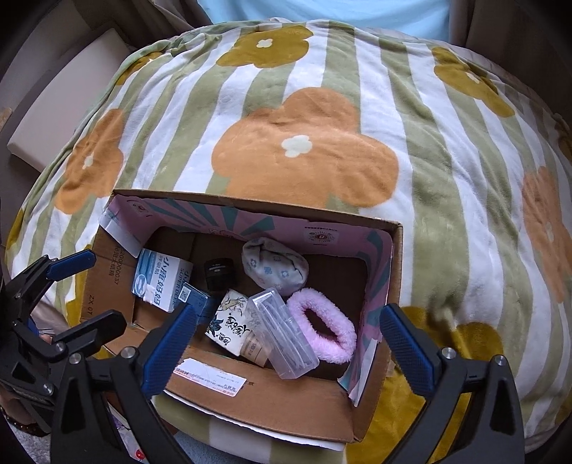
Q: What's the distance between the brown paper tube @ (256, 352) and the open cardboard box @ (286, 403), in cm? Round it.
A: 7 cm.
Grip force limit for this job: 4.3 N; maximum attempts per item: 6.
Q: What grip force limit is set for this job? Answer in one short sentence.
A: The grip force limit is 4.3 N.
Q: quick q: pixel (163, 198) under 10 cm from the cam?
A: No.
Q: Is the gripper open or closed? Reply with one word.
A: Open
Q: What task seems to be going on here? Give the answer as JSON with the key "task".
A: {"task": "picking up or placing small items in an open cardboard box"}
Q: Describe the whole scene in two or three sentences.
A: An open cardboard box holding several small items, including a fluffy pink band, a clear plastic container and some small printed boxes, sits on a fabric with green and white stripes and large orange and yellow flowers. Black and blue gripper parts reach in from the left and bottom of the view. Dark grey fabric shows at the upper corners.
